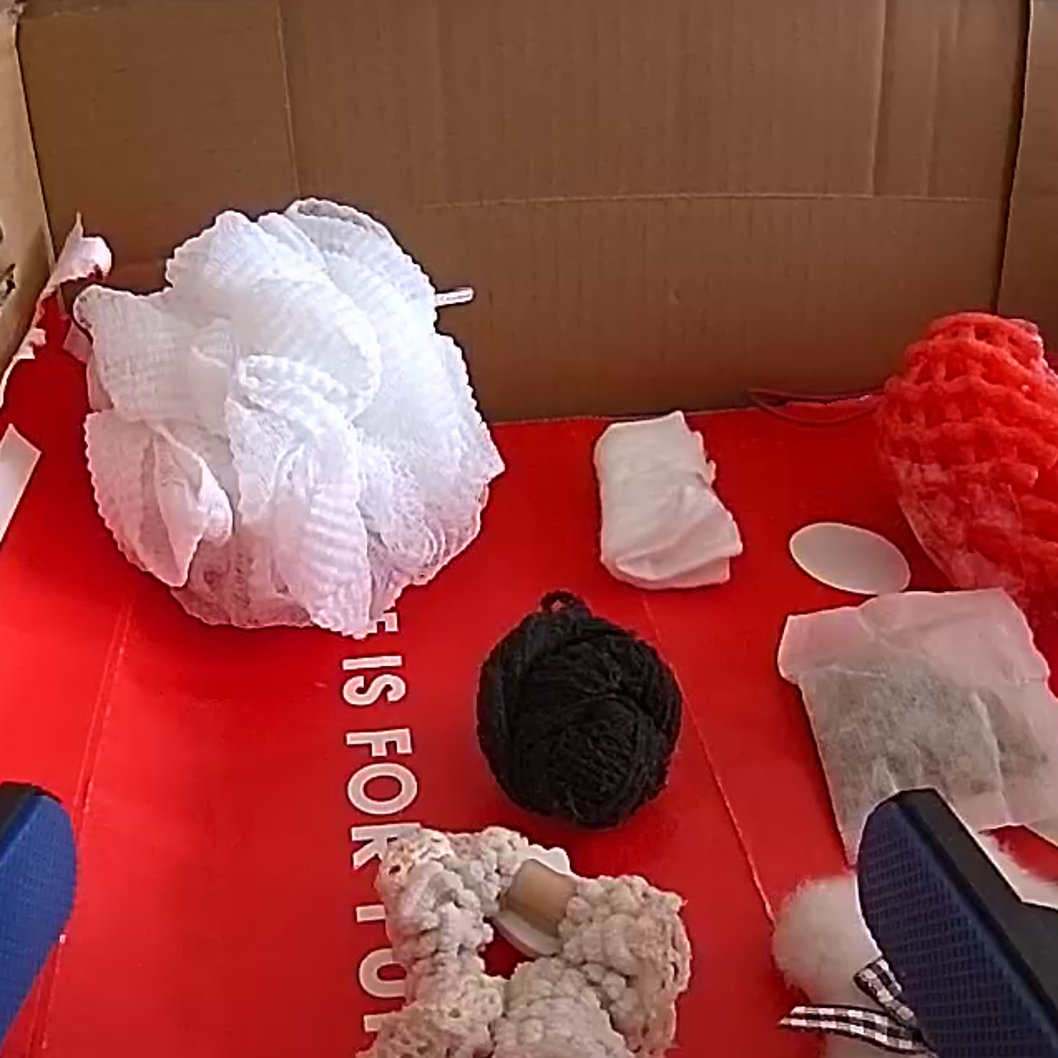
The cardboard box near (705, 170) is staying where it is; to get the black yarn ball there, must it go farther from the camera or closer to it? farther
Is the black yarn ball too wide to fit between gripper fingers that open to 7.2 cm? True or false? false
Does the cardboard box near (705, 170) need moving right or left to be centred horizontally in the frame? left
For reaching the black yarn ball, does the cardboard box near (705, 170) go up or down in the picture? down
